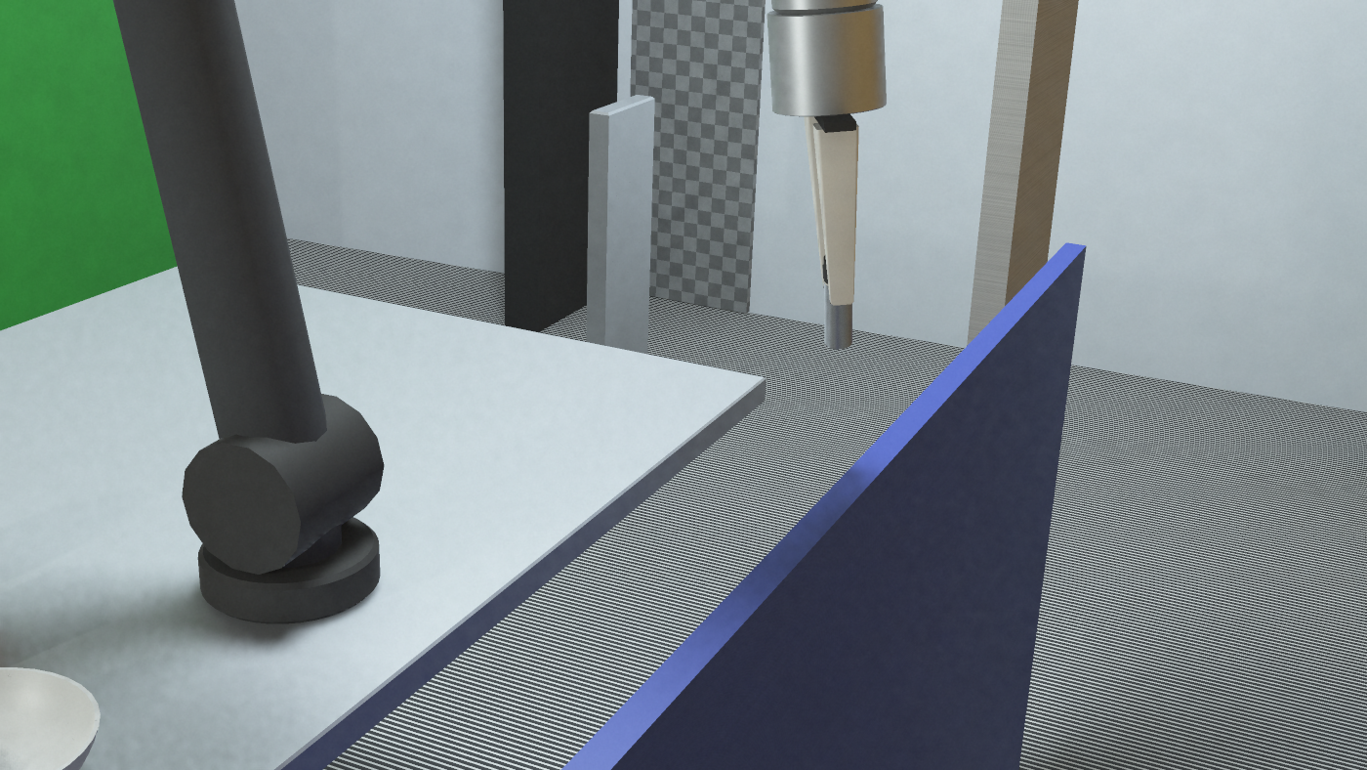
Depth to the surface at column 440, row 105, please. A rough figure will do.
Approx. 4.4 m.
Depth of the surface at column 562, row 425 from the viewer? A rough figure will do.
Approx. 1.6 m.
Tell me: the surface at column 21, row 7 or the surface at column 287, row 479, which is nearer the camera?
The surface at column 287, row 479.
